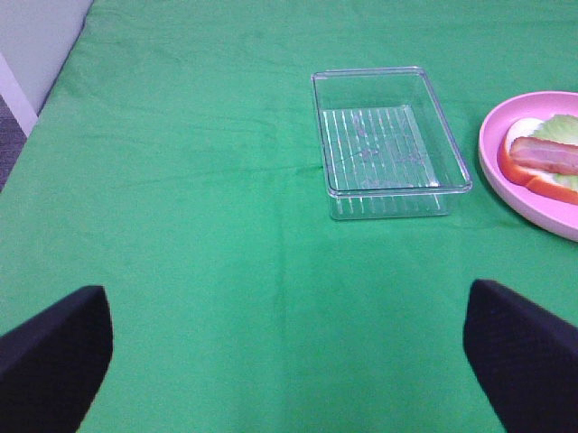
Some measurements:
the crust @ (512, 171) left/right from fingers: 24 centimeters to the right
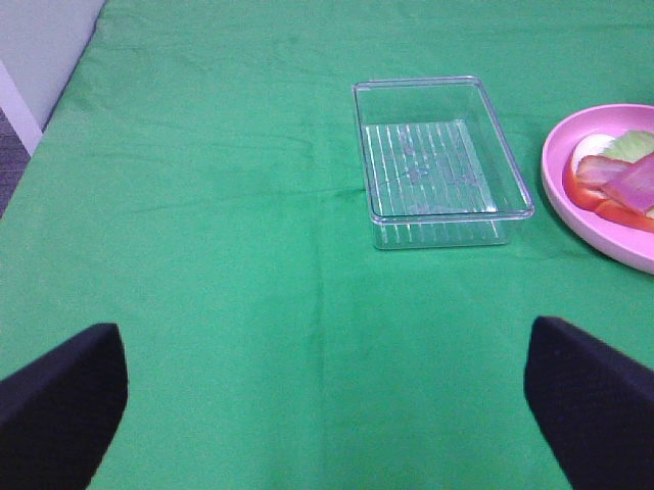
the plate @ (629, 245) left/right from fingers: 27 centimeters to the right
